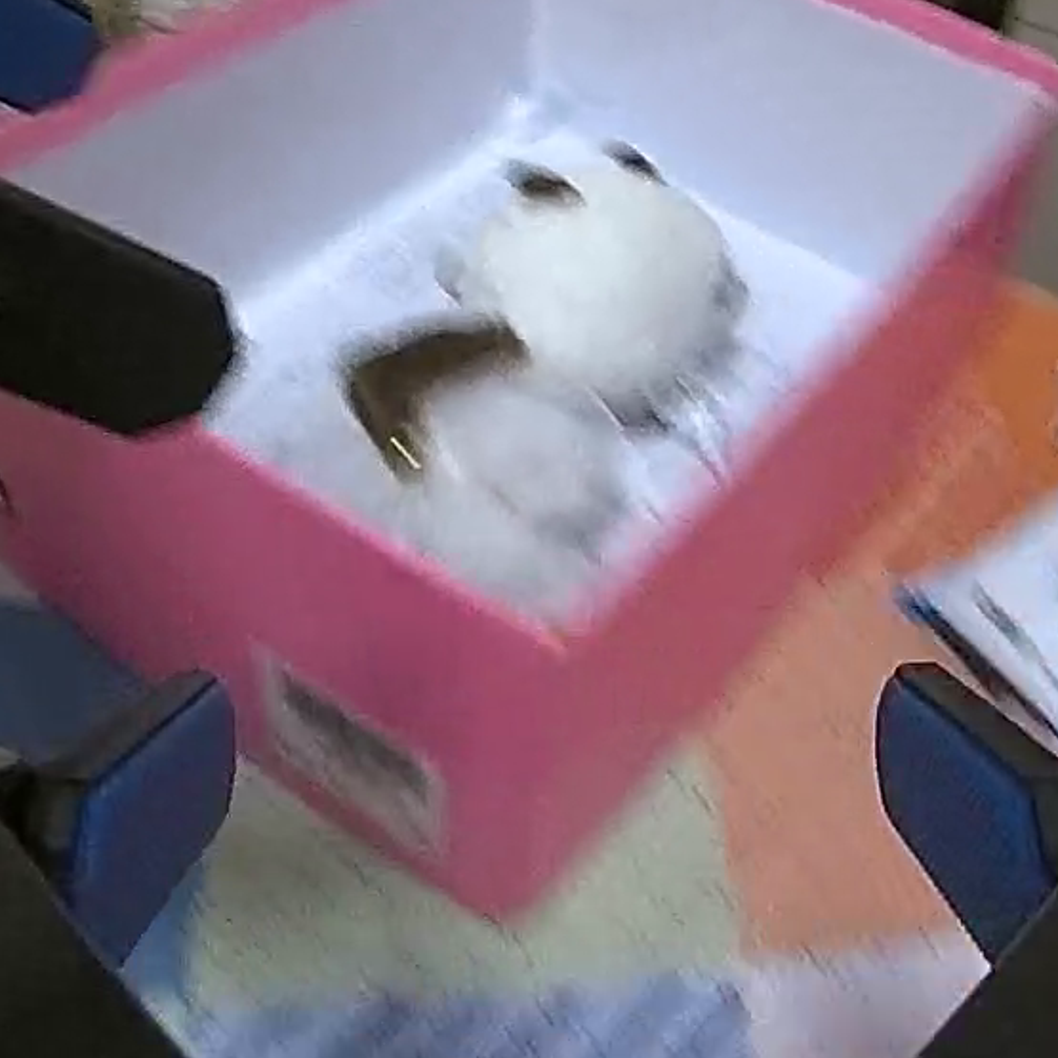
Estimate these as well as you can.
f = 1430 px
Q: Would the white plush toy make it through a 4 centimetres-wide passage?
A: No.
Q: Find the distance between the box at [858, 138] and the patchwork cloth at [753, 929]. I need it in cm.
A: 27.2
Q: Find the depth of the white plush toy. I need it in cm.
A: 39.5
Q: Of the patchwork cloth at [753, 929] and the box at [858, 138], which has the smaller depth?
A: patchwork cloth
